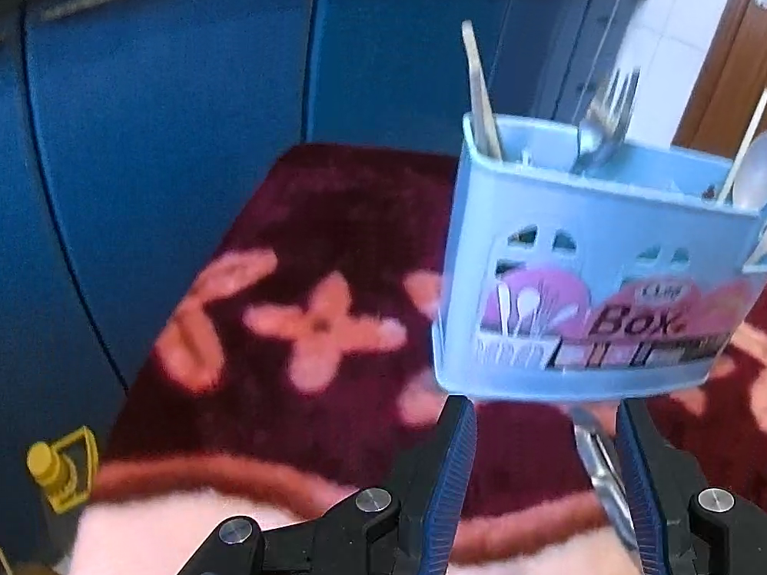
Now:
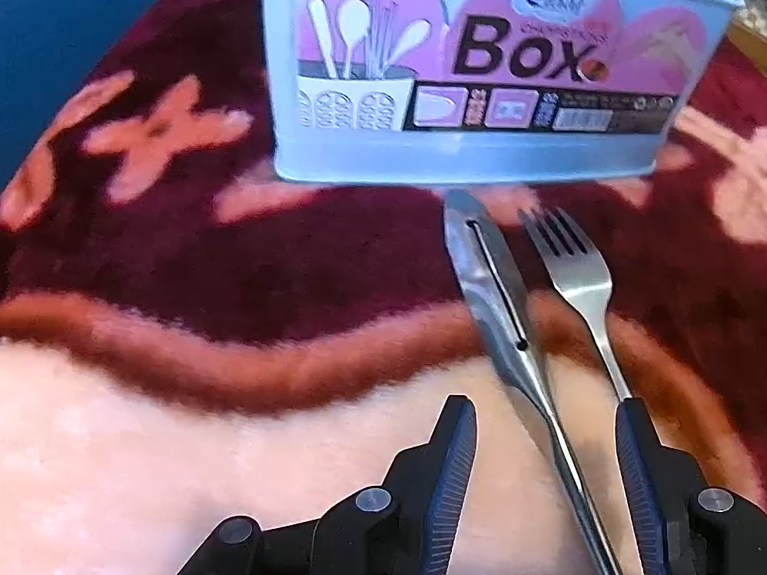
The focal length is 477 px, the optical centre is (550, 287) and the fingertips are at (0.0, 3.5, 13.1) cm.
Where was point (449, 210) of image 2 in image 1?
[578, 426]
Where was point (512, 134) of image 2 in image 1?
[618, 369]
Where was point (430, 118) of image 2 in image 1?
[566, 361]
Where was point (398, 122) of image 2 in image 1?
[543, 363]
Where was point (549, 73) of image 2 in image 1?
[648, 332]
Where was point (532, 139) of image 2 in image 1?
[630, 371]
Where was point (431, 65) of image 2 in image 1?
[574, 331]
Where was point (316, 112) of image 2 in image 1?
[486, 353]
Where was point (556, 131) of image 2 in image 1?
[647, 365]
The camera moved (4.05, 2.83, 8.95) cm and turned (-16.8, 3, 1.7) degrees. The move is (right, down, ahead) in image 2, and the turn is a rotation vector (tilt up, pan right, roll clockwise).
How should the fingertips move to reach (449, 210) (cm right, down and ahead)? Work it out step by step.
Same point in image 1: (578, 426)
Lens distortion: small
Without the rotation = (578, 426) rotated by (16.8, -3, -1.7) degrees = (554, 282)
Shift in x = 554 - 449 = 105 px
Pixels from centre = 554 - 550 = 4 px
Depth = (focal length * move right - pixels from centre * move ahead) / shift = (477 * 4.05 - 4 * 8.95) / 105 = (1931.85 - 35.8) / 105 = 1896.05 / 105 = 18.1 cm
Right of the camera = (x - centre x) * depth / focal length = (449 - 550) * 18.1 / 477 = -3.8 cm
Down from the camera = (y - centre y) * depth / focal length = (210 - 287) * 18.1 / 477 = -2.9 cm
From the fingertips = (right, down, depth) - fingertips = (-3.8, -2.9, 18.1) - (0.0, 3.5, 13.1) = (-3.8, -6.4, 5.0) cm
Between the fingers? no
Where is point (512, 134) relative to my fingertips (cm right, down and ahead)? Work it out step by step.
Same point in image 1: (618, 369)
Lens distortion: too large to triangulate
Depth: about 18.7 cm
Right of the camera: about -1.6 cm
Down from the camera: about -6.2 cm
From the fingertips = (right, down, depth) - fingertips = (-1.6, -6.2, 18.7) - (0.0, 3.5, 13.1) = (-1.6, -9.7, 5.6) cm
Between the fingers? no
